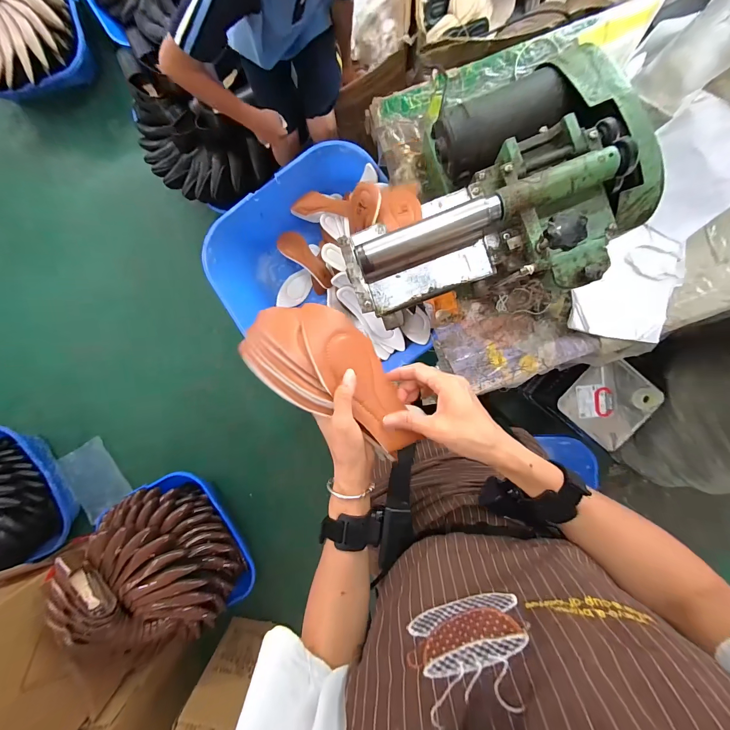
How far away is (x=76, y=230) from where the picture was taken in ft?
4.920

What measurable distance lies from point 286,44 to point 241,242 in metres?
0.454

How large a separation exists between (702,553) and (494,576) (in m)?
1.844

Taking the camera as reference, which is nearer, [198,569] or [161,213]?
[198,569]

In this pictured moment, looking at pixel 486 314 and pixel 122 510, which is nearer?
pixel 486 314

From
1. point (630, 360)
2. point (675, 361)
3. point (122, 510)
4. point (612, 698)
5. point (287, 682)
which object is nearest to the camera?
point (612, 698)

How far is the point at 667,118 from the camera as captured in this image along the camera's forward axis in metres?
0.515

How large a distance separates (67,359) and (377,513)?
186.2cm

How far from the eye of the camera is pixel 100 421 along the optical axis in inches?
60.42

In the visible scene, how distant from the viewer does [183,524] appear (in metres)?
1.198

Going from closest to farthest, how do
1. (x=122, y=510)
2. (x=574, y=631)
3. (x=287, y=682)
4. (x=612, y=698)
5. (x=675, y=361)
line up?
(x=612, y=698), (x=574, y=631), (x=287, y=682), (x=675, y=361), (x=122, y=510)

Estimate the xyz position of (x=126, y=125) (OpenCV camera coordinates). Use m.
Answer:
(-1.025, -1.030, 1.365)

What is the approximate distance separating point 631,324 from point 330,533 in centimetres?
66.6

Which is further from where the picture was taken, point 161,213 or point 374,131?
point 161,213

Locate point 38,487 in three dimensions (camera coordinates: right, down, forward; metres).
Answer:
(-1.286, 0.480, 1.251)

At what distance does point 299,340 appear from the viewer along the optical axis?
13.38 inches

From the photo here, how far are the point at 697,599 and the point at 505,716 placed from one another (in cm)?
22.7

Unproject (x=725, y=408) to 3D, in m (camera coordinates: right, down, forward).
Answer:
(0.877, 0.105, 0.774)

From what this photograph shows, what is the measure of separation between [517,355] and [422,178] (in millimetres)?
397

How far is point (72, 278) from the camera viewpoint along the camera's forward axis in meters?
1.535

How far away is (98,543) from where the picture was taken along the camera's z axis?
110.6 cm

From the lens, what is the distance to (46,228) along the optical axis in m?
1.459

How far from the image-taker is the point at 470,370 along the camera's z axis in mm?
649
